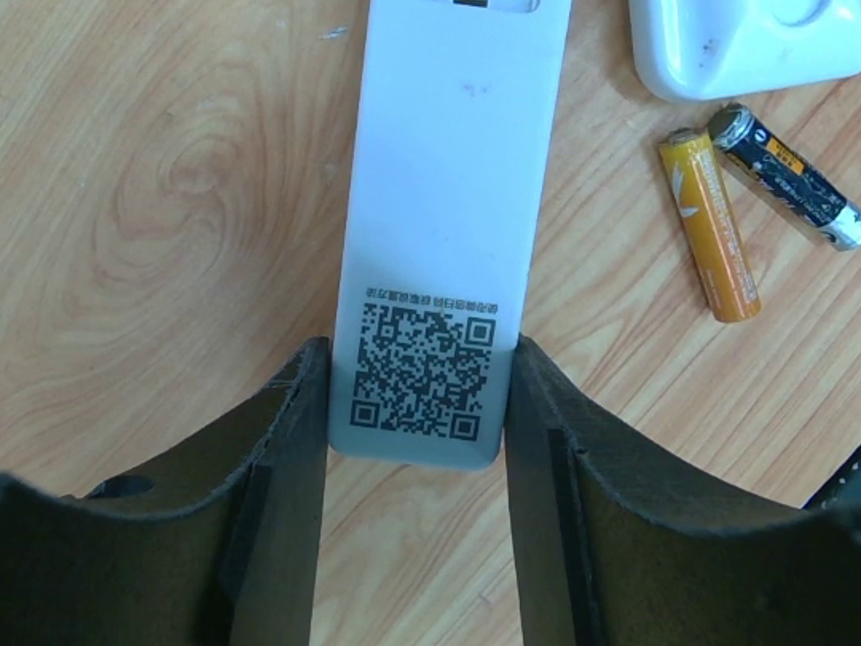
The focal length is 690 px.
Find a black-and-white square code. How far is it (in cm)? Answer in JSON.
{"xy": [424, 351], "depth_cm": 13.0}
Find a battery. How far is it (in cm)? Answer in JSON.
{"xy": [688, 147], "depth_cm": 14.4}
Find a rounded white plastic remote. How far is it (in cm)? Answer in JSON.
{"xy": [739, 35], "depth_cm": 12.6}
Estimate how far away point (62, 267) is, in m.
0.144
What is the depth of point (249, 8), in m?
0.137
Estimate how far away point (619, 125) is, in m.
0.149
